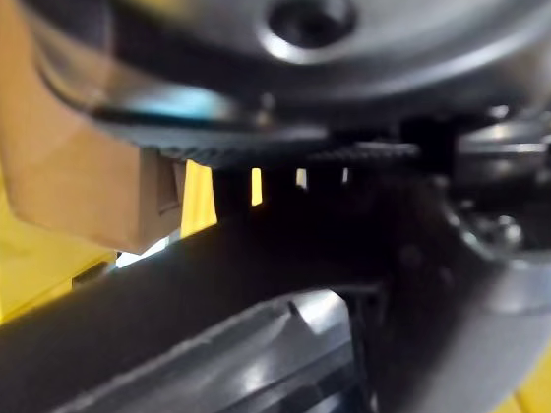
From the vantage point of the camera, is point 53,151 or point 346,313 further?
point 53,151

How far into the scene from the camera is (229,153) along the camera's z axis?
2.60 inches

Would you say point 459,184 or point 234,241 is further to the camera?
point 234,241

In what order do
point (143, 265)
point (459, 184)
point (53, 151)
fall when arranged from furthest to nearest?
point (53, 151) > point (143, 265) > point (459, 184)

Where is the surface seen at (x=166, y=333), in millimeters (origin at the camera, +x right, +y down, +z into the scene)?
(-22, 26, 62)

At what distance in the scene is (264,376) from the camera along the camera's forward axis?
0.087 meters

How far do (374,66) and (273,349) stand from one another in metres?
0.077

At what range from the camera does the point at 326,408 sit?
0.088 metres

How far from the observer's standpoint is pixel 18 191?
0.659 metres

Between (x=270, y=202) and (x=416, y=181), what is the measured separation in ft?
0.127

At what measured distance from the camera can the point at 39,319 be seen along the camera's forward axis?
0.222 feet

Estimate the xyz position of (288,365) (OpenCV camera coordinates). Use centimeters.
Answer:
(0.4, 4.9, 8.8)

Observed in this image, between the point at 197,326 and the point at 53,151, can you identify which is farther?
the point at 53,151

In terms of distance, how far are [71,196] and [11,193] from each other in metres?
0.166

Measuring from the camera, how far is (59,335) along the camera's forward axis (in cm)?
6.4

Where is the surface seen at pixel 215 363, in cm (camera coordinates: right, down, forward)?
(-1.6, 4.4, 8.1)

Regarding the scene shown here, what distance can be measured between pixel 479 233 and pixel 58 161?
703 mm

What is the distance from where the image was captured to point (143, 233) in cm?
59.9

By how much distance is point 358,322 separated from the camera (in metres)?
0.067

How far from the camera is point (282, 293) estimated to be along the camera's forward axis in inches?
2.43

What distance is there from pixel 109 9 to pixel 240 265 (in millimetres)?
50

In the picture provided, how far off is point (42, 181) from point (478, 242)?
0.758m

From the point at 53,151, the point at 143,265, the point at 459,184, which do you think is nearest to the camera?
the point at 459,184
